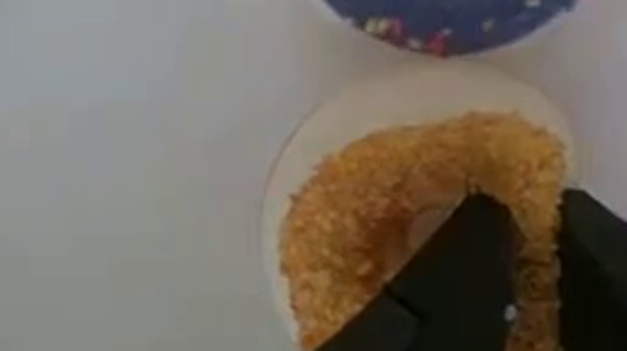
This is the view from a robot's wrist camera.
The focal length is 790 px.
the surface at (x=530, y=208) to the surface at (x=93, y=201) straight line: 2.8 inches
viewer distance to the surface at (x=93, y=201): 5.2 inches
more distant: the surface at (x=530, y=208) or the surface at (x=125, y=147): the surface at (x=125, y=147)
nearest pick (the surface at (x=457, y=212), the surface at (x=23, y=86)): the surface at (x=457, y=212)
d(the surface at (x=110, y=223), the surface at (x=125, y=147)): 0.5 inches
